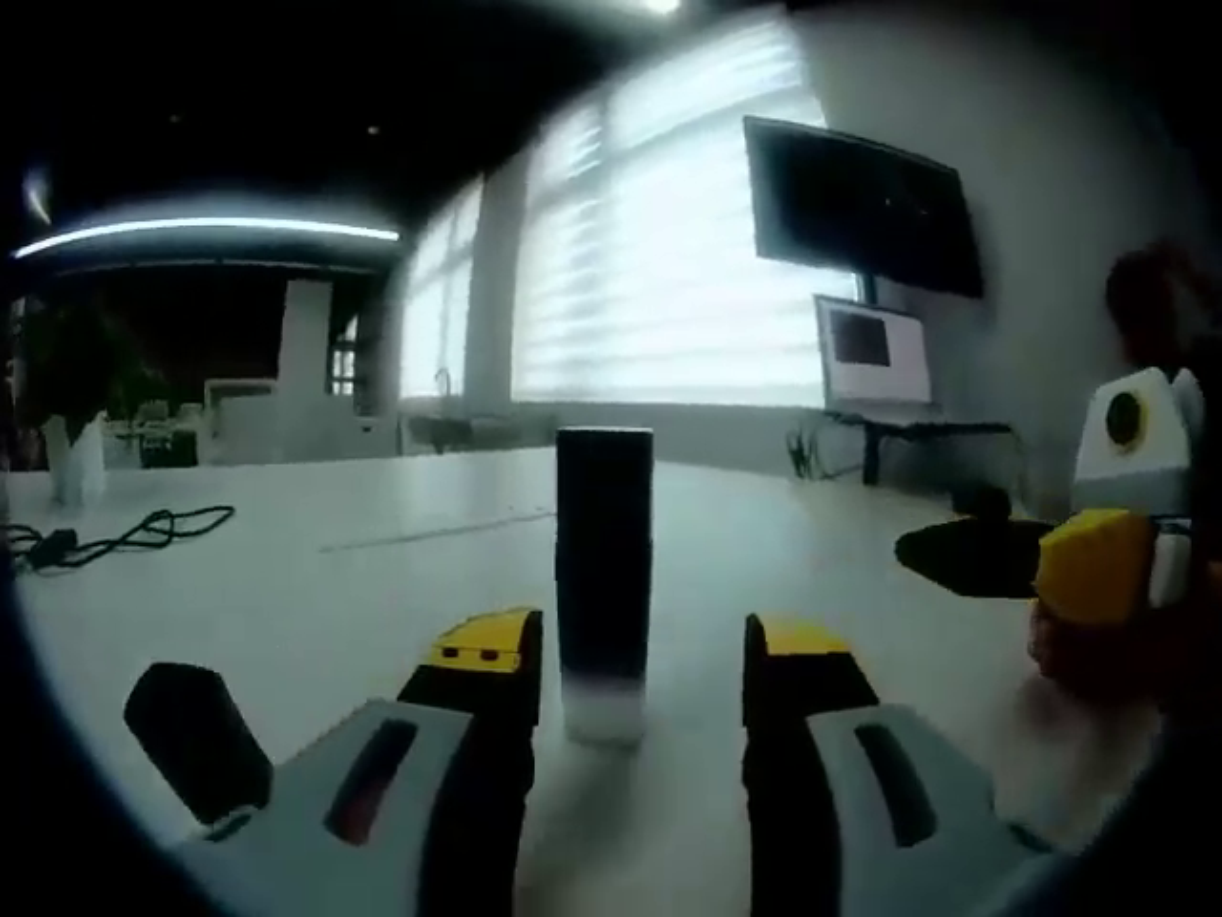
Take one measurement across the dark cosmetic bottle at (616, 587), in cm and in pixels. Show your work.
True size ≈ 2.9 cm
Opposite edges: (556, 587), (650, 587)
Apparent size = 650 - 556 = 94 px
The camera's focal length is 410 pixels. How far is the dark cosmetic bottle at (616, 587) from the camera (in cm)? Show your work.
Depth = focal length · true size / apparent size = 410 · 2.9 / 94 = 12.6 cm
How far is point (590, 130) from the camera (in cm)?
176.4
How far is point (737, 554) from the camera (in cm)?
34.8
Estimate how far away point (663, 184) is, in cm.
146.3
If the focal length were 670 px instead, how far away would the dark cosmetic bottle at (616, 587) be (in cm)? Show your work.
Depth = focal length · true size / apparent size = 670 · 2.9 / 94 = 20.7 cm
